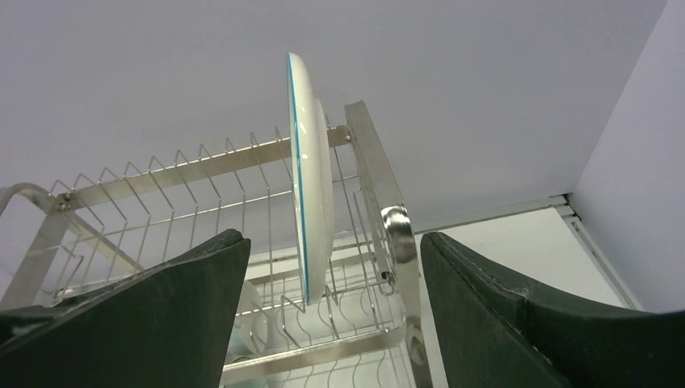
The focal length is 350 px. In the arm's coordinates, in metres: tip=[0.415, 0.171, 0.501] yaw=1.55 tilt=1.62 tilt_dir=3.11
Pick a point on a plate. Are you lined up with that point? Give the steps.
Plate: at (308, 143)
Spot straight below the gripper: (368, 351)
Error right in the image: about -0.016 m
Error up in the image: about 0.072 m
Image right, in the arm's axes = (cos(yaw), sin(yaw)) = (cos(1.55), sin(1.55)) = (0.021, 1.000)
Image up, in the arm's axes = (-sin(yaw), cos(yaw)) = (-1.000, 0.021)
Move = error right * image right + error up * image up = -0.016 * (0.021, 1.000) + 0.072 * (-1.000, 0.021) = (-0.072, -0.014) m
Goal = tip + move = (0.415, 0.171) + (-0.072, -0.014) = (0.343, 0.157) m
Distance to move = sqrt((-0.072)^2 + (-0.014)^2) = 0.073 m
Lined up (within 0.02 m)? 0.073 >= 0.02, so no
